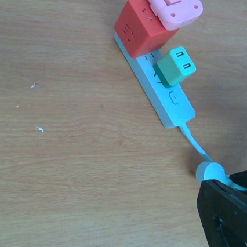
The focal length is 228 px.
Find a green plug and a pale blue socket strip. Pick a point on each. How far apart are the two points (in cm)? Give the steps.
Green plug: pixel (175, 65), depth ≈ 29.2 cm
Pale blue socket strip: pixel (170, 99), depth ≈ 32.5 cm
Difference in the image plane ≈ 4.2 cm
Depth difference = 32.5 - 29.2 = 3.3 cm
Distance = √(difference in the image plane² + depth difference²) = √(4.2² + 3.3²) = 5.3 cm
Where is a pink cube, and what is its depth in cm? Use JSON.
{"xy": [175, 0], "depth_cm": 27.2}
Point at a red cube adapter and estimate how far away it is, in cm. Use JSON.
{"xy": [140, 26], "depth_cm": 28.3}
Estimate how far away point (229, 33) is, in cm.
42.9
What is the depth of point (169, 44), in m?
0.387
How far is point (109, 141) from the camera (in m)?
0.315
